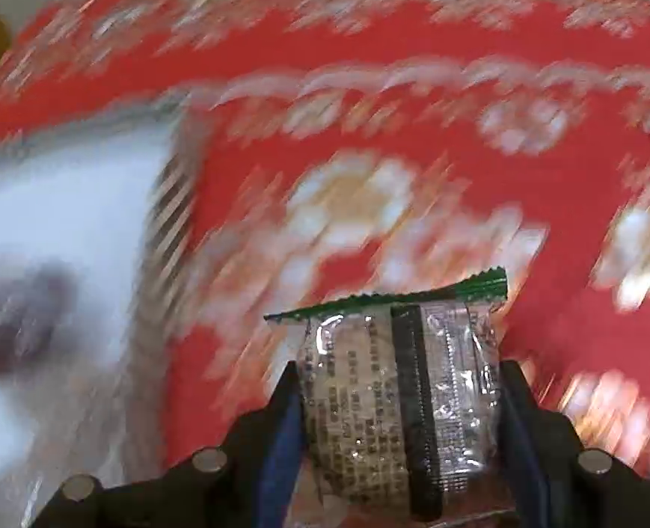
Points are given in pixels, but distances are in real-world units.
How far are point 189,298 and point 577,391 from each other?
17.2cm

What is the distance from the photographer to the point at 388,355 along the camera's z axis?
0.104 m

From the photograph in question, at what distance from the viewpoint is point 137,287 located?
16.5cm

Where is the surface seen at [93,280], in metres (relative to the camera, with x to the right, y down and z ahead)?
(-0.120, 0.009, 0.215)

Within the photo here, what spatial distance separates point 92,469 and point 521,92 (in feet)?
0.953

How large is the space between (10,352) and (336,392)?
0.463 ft

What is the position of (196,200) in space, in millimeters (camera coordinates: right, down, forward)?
(-68, -32, 231)

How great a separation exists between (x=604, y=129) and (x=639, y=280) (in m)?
0.097

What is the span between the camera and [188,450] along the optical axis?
17.2cm

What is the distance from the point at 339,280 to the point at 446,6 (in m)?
0.231

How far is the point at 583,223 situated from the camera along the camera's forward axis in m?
0.193

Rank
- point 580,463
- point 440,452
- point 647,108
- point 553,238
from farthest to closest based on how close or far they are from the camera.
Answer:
point 647,108 → point 553,238 → point 440,452 → point 580,463

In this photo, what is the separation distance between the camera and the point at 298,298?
19.8cm

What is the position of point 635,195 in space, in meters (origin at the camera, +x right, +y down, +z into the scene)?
(0.158, -0.035, 0.196)

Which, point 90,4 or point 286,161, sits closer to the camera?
point 286,161

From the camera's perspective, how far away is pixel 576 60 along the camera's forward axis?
0.817 ft

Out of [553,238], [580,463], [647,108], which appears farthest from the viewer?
[647,108]

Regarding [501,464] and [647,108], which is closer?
[501,464]

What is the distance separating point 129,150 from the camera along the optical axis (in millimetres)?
247

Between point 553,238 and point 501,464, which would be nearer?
point 501,464

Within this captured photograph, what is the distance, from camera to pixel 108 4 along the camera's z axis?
38.2cm

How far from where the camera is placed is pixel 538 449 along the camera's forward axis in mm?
76

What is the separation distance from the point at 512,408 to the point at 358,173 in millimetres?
157
